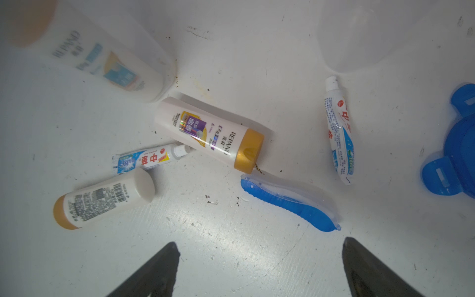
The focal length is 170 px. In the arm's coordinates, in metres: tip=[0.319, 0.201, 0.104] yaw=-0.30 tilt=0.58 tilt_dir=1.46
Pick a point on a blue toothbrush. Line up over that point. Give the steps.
Blue toothbrush: at (288, 202)
Going straight down, the gripper lands at: (261, 213)
Offset right in the image ≈ 0.028 m
Offset up in the image ≈ 0.014 m
Image right, in the arm's axes = (cos(yaw), sin(yaw)) = (cos(-0.30), sin(-0.30)) = (0.955, -0.296)
Image up, in the arm's axes = (-sin(yaw), cos(yaw)) = (0.296, 0.955)
Move = offset right · image right + offset up · image up = 0.028 · (0.955, -0.296) + 0.014 · (0.296, 0.955) = (0.031, 0.005) m
Target = tip + move = (0.319, 0.201) + (0.031, 0.005) = (0.350, 0.206) m
Length of the move = √(0.031² + 0.005²) = 0.031 m
Lined up to begin with (within 0.02 m)? 0.031 ≥ 0.02, so no
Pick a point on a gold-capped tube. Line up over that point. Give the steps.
Gold-capped tube: at (205, 136)
Going straight down, the gripper lands at: (261, 213)
Offset right in the image ≈ -0.055 m
Offset up in the image ≈ 0.075 m
Image right, in the arm's axes = (cos(yaw), sin(yaw)) = (cos(-0.30), sin(-0.30)) = (0.955, -0.296)
Image up, in the arm's axes = (-sin(yaw), cos(yaw)) = (0.296, 0.955)
Move = offset right · image right + offset up · image up = -0.055 · (0.955, -0.296) + 0.075 · (0.296, 0.955) = (-0.030, 0.088) m
Target = tip + move = (0.319, 0.201) + (-0.030, 0.088) = (0.289, 0.289) m
Length of the move = √((-0.030)² + 0.088²) = 0.093 m
Lined up to begin with (within 0.02 m)? 0.093 ≥ 0.02, so no
